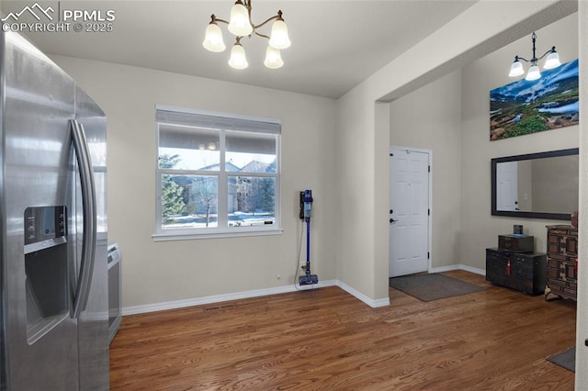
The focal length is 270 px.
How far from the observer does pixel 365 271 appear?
11.4ft

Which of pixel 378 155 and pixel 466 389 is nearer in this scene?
pixel 466 389

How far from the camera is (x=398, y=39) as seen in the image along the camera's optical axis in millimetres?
2549

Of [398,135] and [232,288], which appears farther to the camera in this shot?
[398,135]

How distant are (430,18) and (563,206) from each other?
3263mm

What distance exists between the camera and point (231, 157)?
3.60 metres

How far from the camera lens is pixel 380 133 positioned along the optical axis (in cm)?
331

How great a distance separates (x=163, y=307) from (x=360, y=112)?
11.1 ft

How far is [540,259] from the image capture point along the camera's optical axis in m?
3.73

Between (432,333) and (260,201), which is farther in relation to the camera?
(260,201)

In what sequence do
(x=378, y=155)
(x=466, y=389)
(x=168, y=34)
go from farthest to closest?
(x=378, y=155)
(x=168, y=34)
(x=466, y=389)

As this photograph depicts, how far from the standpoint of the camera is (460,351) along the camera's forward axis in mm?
2367

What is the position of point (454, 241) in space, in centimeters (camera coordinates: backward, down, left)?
(-506, 85, -295)

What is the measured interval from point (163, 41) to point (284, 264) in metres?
2.93

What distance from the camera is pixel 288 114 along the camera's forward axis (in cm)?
383

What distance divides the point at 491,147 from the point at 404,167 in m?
1.48

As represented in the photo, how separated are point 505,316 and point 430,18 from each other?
314 centimetres

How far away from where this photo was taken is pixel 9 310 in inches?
32.0

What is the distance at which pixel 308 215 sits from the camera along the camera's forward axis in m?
3.79

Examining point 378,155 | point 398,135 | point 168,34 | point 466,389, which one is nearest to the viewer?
point 466,389

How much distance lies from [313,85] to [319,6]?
1.49 metres

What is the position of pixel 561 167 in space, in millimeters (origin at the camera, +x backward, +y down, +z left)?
(-3697, -377, -3603)

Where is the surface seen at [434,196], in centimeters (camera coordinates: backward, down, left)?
(-489, 2, -249)
